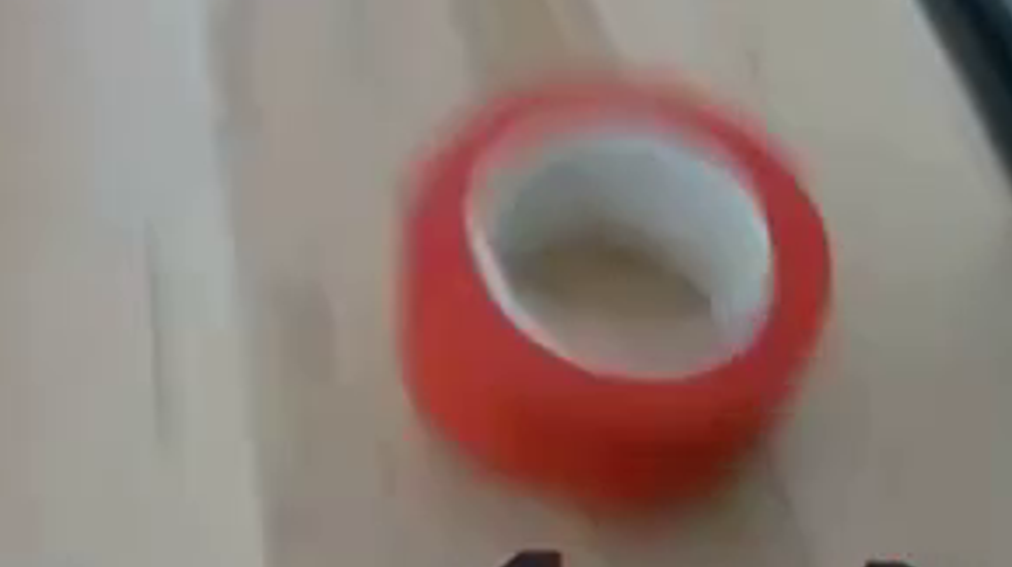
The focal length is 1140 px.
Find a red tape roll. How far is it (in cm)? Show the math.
Position in the image: (611, 155)
Edge pixels: (403, 282), (826, 304)
Size in pixels = sqrt((826 - 403)**2 + (304 - 282)**2) = 424 px
Physical size ~ 5.9 cm
Distance from the camera = focal length * physical size / size in pixels = 1140 * 5.9 / 424 = 15.9 cm
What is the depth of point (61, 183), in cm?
17.8
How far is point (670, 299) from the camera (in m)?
0.176
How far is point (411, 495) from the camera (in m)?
0.163
